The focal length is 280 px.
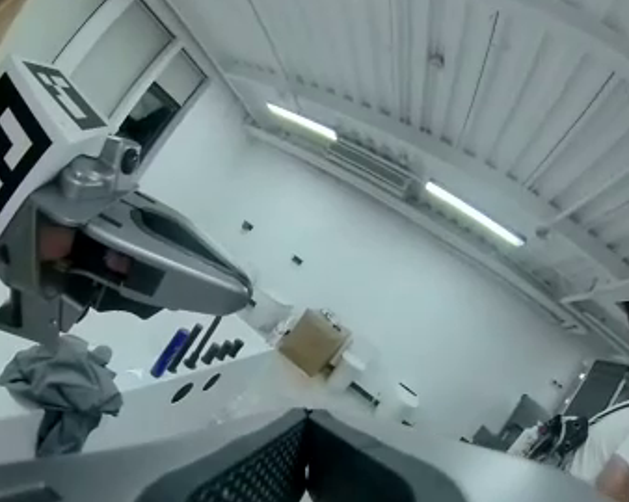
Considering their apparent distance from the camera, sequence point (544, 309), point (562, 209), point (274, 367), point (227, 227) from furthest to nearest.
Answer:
point (227, 227) → point (544, 309) → point (274, 367) → point (562, 209)

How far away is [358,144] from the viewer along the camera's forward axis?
385.6cm

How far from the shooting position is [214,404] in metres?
1.35

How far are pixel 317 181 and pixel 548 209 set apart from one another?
11.126 feet

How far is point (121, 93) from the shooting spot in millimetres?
3118

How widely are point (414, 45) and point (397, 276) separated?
295.9 cm

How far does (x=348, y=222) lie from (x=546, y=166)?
2.86 meters

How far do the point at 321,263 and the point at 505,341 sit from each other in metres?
2.99

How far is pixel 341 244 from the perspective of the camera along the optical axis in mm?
4383

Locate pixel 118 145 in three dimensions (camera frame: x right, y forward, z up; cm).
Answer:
(-11.9, 14.7, 6.6)

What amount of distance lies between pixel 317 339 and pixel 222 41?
164.91 inches

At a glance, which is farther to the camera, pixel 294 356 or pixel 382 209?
pixel 382 209

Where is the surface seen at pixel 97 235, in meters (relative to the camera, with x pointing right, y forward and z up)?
(-0.108, 0.121, 0.010)

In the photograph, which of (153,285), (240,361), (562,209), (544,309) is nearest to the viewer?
(153,285)

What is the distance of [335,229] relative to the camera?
14.640ft

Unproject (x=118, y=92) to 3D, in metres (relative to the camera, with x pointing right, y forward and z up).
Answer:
(-2.578, 3.058, 2.173)

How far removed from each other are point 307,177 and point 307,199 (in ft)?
1.37

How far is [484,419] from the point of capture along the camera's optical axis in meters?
3.25

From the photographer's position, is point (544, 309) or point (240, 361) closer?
point (240, 361)

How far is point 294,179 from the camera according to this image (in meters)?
4.86

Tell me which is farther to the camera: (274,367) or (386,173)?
(386,173)

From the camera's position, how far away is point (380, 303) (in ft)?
13.16

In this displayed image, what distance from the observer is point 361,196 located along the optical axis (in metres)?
4.47
